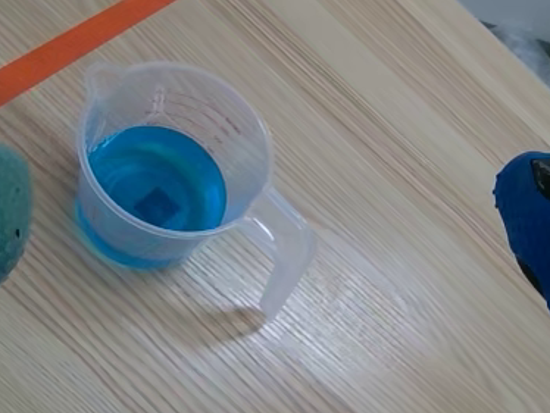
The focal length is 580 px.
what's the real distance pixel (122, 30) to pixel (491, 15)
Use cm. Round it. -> I'd say 152 centimetres.
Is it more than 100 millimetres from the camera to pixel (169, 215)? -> Yes.
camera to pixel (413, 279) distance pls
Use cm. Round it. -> 41 centimetres, roughly.
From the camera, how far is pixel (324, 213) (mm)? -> Its depth is about 399 millimetres.
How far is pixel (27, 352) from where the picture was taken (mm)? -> 300 millimetres.
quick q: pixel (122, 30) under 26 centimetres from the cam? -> No.
